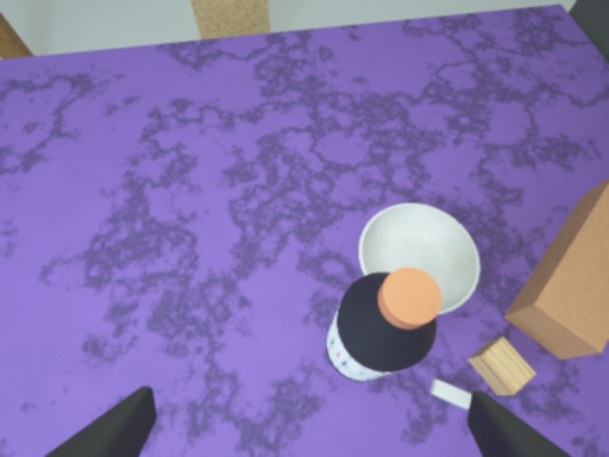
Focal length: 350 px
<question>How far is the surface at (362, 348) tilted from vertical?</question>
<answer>27 deg.</answer>
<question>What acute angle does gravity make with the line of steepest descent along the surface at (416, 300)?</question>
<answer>90 deg.</answer>
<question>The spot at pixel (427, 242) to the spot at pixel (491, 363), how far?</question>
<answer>0.14 metres.</answer>
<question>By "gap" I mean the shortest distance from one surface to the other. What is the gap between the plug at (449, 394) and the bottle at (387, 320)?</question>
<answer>0.04 metres.</answer>
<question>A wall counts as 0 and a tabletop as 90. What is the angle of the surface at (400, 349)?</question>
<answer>27 deg.</answer>
